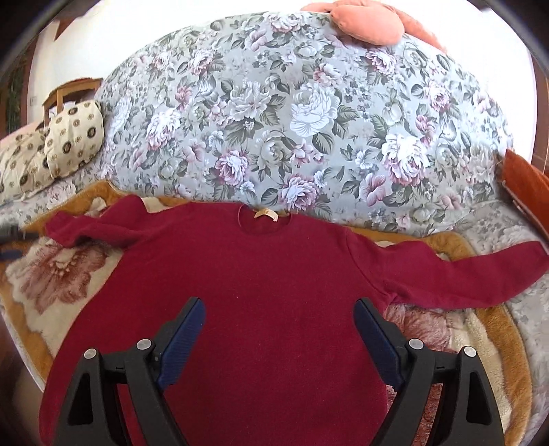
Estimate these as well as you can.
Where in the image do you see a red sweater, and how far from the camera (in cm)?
x=261, y=292, 24 centimeters
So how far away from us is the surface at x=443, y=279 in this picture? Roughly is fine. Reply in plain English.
The depth of the surface at x=443, y=279 is 26 centimeters.
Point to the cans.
I don't see any cans in this image.
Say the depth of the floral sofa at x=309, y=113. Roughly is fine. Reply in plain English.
The camera depth at the floral sofa at x=309, y=113 is 39 centimeters.
